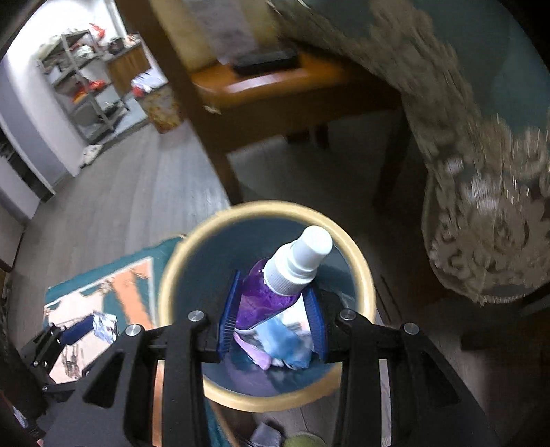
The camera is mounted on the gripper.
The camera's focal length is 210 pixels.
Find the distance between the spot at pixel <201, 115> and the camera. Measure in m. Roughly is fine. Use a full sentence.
From the viewpoint of this photo, the spot at pixel <201, 115> is 0.20 m away.

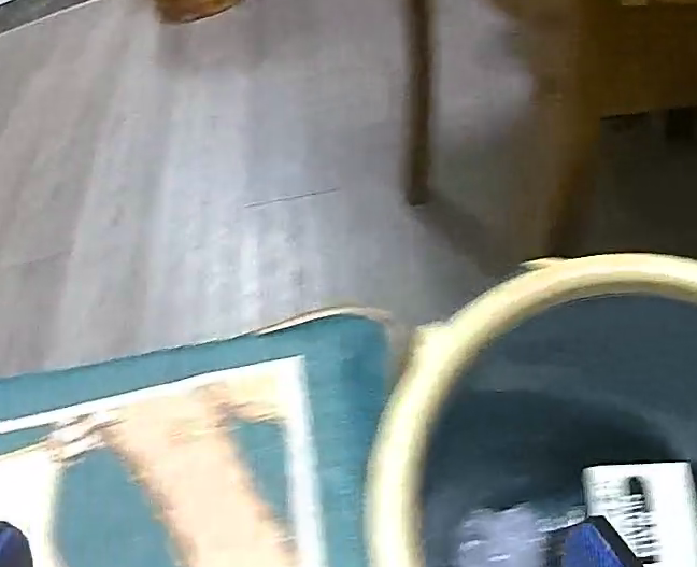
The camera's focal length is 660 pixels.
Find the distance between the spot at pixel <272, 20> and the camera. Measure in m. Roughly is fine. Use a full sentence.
From the viewpoint of this photo, the spot at pixel <272, 20> is 1.14 m away.

